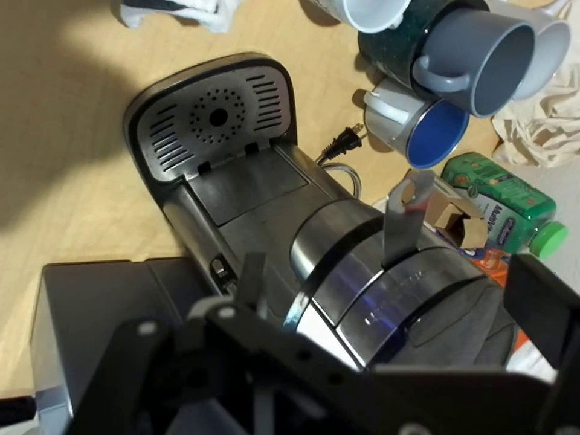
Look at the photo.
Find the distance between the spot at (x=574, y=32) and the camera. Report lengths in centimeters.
The distance between the lens and the spot at (x=574, y=32) is 65.6cm.
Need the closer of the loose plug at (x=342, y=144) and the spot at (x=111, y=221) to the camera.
Comparing the loose plug at (x=342, y=144) with the spot at (x=111, y=221), the nearer to the camera is the spot at (x=111, y=221).
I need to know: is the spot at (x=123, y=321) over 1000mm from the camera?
no
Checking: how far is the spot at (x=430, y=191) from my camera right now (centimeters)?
From the lens, the spot at (x=430, y=191) is about 20.1cm away.
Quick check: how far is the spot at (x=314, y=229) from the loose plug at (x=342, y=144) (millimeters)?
The 3D distance between the spot at (x=314, y=229) and the loose plug at (x=342, y=144) comes to 292mm.
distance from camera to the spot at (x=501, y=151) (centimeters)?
The range from the camera to the spot at (x=501, y=151) is 77.0cm.
